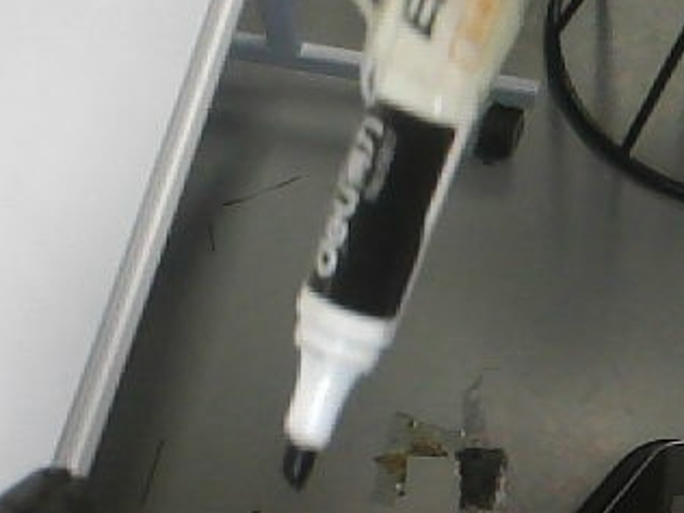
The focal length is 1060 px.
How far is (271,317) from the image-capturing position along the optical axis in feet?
3.698

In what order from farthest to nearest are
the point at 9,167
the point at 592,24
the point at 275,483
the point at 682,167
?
1. the point at 592,24
2. the point at 682,167
3. the point at 275,483
4. the point at 9,167

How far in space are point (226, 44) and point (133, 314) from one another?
14.1 centimetres

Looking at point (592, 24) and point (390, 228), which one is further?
point (592, 24)

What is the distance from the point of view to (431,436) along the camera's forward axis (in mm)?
1065

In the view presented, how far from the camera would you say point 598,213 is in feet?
3.772

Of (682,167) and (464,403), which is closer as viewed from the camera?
(464,403)

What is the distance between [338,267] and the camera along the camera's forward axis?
0.480 feet

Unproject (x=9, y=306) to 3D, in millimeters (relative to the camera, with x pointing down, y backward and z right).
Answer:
(19, -411, -126)

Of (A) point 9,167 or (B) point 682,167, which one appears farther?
(B) point 682,167

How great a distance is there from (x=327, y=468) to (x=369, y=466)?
0.042 metres

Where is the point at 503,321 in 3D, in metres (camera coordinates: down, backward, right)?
(0.068, -1.108, 0.170)

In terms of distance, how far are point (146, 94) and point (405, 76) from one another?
34.9 centimetres

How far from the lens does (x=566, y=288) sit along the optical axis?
3.665ft

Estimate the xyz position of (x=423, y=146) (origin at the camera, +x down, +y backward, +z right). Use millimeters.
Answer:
(-15, -141, 11)

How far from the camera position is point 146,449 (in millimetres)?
1083

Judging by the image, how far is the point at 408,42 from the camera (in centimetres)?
14.0

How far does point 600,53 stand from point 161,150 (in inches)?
33.99

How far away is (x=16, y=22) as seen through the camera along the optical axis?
0.422m

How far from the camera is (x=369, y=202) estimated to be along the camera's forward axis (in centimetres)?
14.4

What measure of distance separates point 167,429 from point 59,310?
68.1 centimetres

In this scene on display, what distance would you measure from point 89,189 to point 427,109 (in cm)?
32.6

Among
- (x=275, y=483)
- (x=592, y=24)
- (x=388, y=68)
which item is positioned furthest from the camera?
(x=592, y=24)
